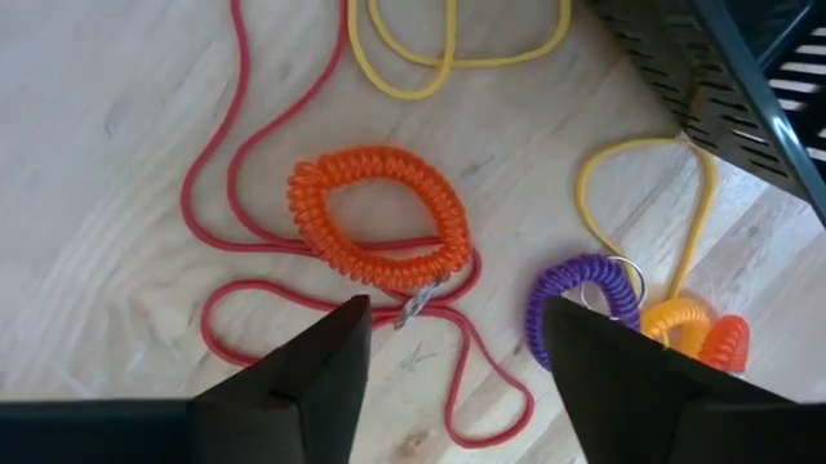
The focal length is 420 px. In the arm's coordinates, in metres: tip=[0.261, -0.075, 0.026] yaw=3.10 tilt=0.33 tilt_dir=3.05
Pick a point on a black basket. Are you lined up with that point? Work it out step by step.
Black basket: pixel (727, 53)
Spot straight below the gripper: (425, 272)
Gap right in the picture ≈ 0.049 m
Gap up in the picture ≈ 0.061 m
Picture right, in the arm's axes = (cos(yaw), sin(yaw)) = (cos(3.10), sin(3.10)) = (-0.999, 0.042)
Picture up, in the arm's axes = (-sin(yaw), cos(yaw)) = (-0.042, -0.999)
Move = gap right × picture right + gap up × picture up = 0.049 × (-0.999, 0.042) + 0.061 × (-0.042, -0.999) = (-0.052, -0.059) m
New position = tip + move = (0.261, -0.075) + (-0.052, -0.059) = (0.209, -0.134) m
Length of the move = √((-0.052)² + (-0.059)²) = 0.079 m
Lined up (within 0.02 m)? 0.079 ≥ 0.02, so no
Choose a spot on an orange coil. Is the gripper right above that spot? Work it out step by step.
Orange coil: pixel (359, 163)
Spot straight below the gripper: (425, 272)
Gap right in the picture ≈ -0.018 m
Gap up in the picture ≈ 0.034 m
Picture right, in the arm's axes = (cos(yaw), sin(yaw)) = (cos(3.10), sin(3.10)) = (-0.999, 0.042)
Picture up, in the arm's axes = (-sin(yaw), cos(yaw)) = (-0.042, -0.999)
Move = gap right × picture right + gap up × picture up = -0.018 × (-0.999, 0.042) + 0.034 × (-0.042, -0.999) = (0.017, -0.035) m
New position = tip + move = (0.261, -0.075) + (0.017, -0.035) = (0.278, -0.110) m
Length of the move = √(0.017² + (-0.035)²) = 0.039 m
Lined up (within 0.02 m)? 0.039 ≥ 0.02, so no
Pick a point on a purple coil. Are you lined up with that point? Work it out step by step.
Purple coil: pixel (589, 268)
Spot straight below the gripper: (425, 272)
Gap right in the picture ≈ 0.062 m
Gap up in the picture ≈ -0.008 m
Picture right, in the arm's axes = (cos(yaw), sin(yaw)) = (cos(3.10), sin(3.10)) = (-0.999, 0.042)
Picture up, in the arm's axes = (-sin(yaw), cos(yaw)) = (-0.042, -0.999)
Move = gap right × picture right + gap up × picture up = 0.062 × (-0.999, 0.042) + (-0.008) × (-0.042, -0.999) = (-0.062, 0.011) m
New position = tip + move = (0.261, -0.075) + (-0.062, 0.011) = (0.199, -0.064) m
Length of the move = √((-0.062)² + 0.011²) = 0.063 m
Lined up (within 0.02 m)? 0.063 ≥ 0.02, so no
